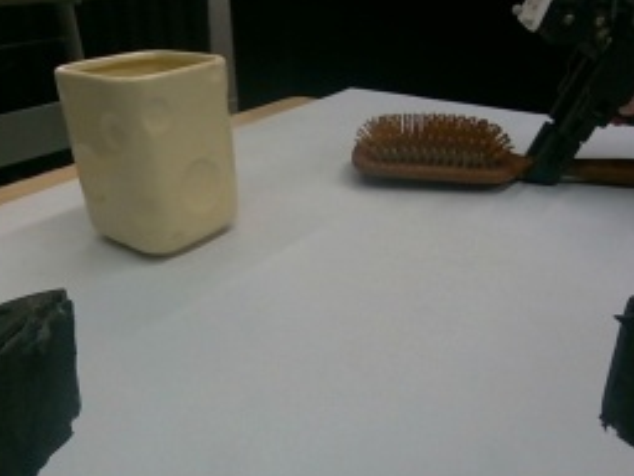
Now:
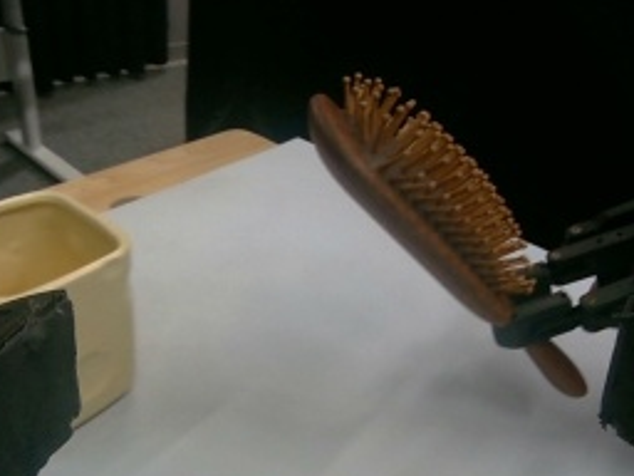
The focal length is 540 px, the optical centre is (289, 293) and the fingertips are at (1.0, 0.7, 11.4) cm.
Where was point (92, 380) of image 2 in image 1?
[201, 193]
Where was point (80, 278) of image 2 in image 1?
[189, 71]
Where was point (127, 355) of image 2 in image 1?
[230, 182]
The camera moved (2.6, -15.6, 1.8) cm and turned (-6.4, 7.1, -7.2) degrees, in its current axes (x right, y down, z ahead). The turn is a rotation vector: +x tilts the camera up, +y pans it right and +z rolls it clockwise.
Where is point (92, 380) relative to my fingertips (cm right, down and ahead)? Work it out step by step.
Match in image 1: (201, 193)
Lens distortion: small
With the camera's turn undone = (201, 193) rotated by (6.4, -7.1, 7.2) degrees = (145, 110)
Disparity in y = 110 − 380 = -270 px
Pixels from centre = 110 − 293 = -183 px
Depth = (focal length × move down − pixels from centre × move ahead) / disparity = (540 × (-15.6) − (-183) × 1.8) / (-270) = (-8424 − (-329.4)) / (-270) = -8094.6 / (-270) = 30.0 cm
Right of the camera = (x − centre x) × depth / focal length = (92 − 289) × 30.0 / 540 = -10.9 cm
Down from the camera = (y − centre y) × depth / focal length = (380 − 293) × 30.0 / 540 = 4.8 cm
Offset = (right, down, depth) − fingertips = (-10.9, 4.8, 30.0) − (1.0, 0.7, 11.4) = (-11.9, 4.1, 18.6) cm
Between the fingers? no
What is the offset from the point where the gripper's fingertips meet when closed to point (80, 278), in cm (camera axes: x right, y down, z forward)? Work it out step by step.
Match in image 1: (189, 71)
Lens distortion: small
With the camera's turn undone = (189, 71) rotated by (6.4, -7.1, 7.2) degrees = (146, -27)
Disparity in y = -27 − 278 = -305 px
Pixels from centre = -27 − 293 = -320 px
Depth = (focal length × move down − pixels from centre × move ahead) / disparity = (540 × (-15.6) − (-320) × 1.8) / (-305) = (-8424 − (-576)) / (-305) = -7848 / (-305) = 25.7 cm
Right of the camera = (x − centre x) × depth / focal length = (80 − 289) × 25.7 / 540 = -9.9 cm
Down from the camera = (y − centre y) × depth / focal length = (278 − 293) × 25.7 / 540 = -0.7 cm
Offset = (right, down, depth) − fingertips = (-9.9, -0.7, 25.7) − (1.0, 0.7, 11.4) = (-10.9, -1.4, 14.3) cm
Between the fingers? no
